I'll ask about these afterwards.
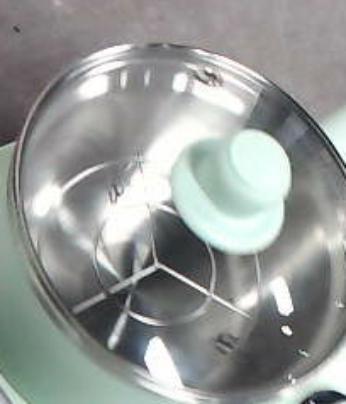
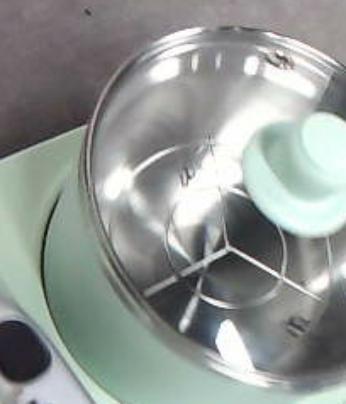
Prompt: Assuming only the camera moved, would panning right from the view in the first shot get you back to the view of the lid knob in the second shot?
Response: no

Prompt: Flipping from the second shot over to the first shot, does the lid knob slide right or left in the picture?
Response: left

